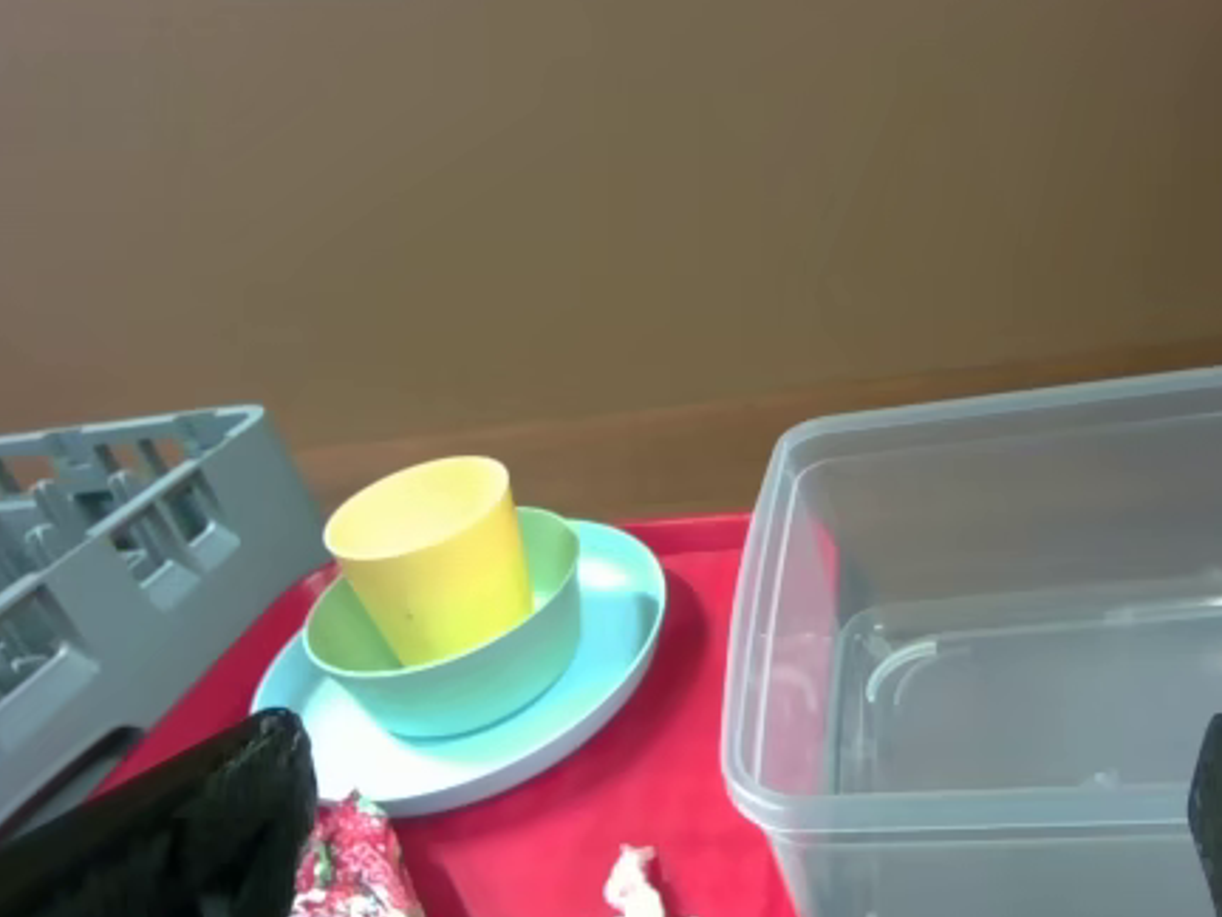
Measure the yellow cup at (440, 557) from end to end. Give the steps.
True size ≈ 6.5 cm
Edges: (354, 592), (517, 527)
Size in pixels = √((517 - 354)² + (592 - 527)²) = 175 px
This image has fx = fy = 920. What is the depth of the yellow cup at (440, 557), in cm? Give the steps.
Distance from the camera = focal length × true size / size in pixels = 920 × 6.5 / 175 = 34.2 cm
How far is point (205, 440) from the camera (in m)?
0.52
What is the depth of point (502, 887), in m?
0.31
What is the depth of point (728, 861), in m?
0.30
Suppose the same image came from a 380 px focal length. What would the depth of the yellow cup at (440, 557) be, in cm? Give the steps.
Distance from the camera = focal length × true size / size in pixels = 380 × 6.5 / 175 = 14.1 cm
